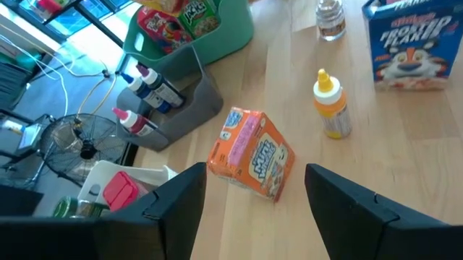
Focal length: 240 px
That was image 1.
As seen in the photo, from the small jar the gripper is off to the left.
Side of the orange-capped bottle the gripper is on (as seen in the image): left
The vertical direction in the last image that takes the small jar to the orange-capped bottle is down.
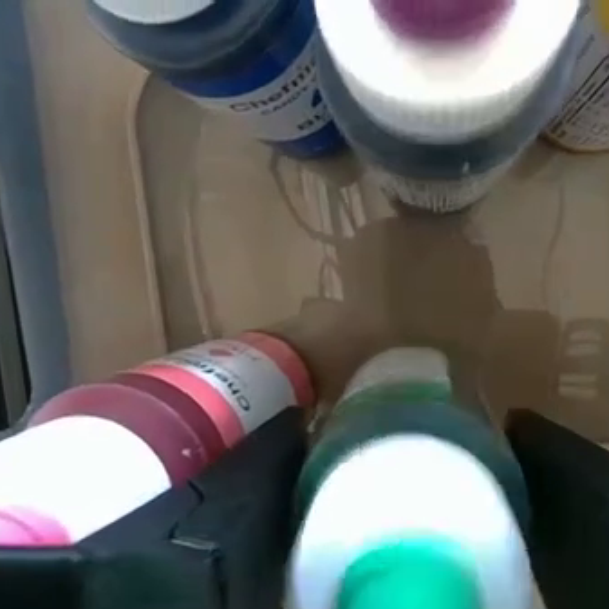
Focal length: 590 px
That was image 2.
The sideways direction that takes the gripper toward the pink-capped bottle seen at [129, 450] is left.
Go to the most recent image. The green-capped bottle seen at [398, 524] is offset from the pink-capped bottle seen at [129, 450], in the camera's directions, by 3.9 centimeters right, 0.2 centimeters down and 2.7 centimeters back.
